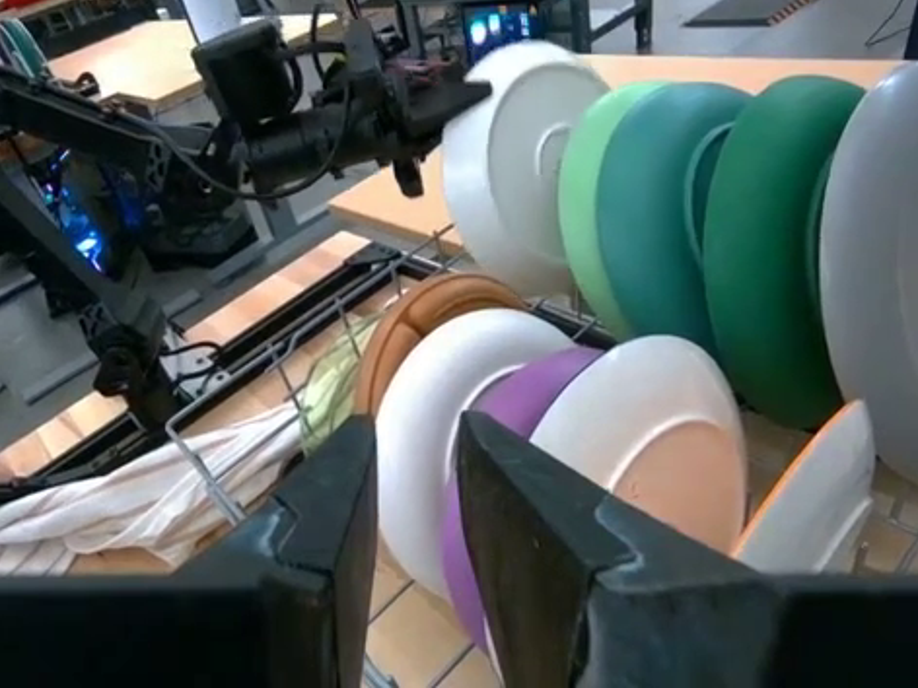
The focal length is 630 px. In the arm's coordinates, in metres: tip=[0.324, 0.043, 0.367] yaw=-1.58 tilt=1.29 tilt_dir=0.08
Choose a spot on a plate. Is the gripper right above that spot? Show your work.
Plate: at (506, 140)
Where the gripper would land: below the image
Gap right in the image ≈ 0.063 m
Gap up in the image ≈ 0.418 m
Image right, in the arm's axes = (cos(yaw), sin(yaw)) = (cos(-1.58), sin(-1.58)) = (-0.009, -1.000)
Image up, in the arm's axes = (-sin(yaw), cos(yaw)) = (1.000, -0.009)
Move = gap right · image right + gap up · image up = 0.063 · (-0.009, -1.000) + 0.418 · (1.000, -0.009) = (0.417, -0.067) m
New position = tip + move = (0.324, 0.043) + (0.417, -0.067) = (0.741, -0.024) m
Length of the move = √(0.417² + (-0.067)²) = 0.422 m
Lined up (within 0.02 m)? 0.422 ≥ 0.02, so no
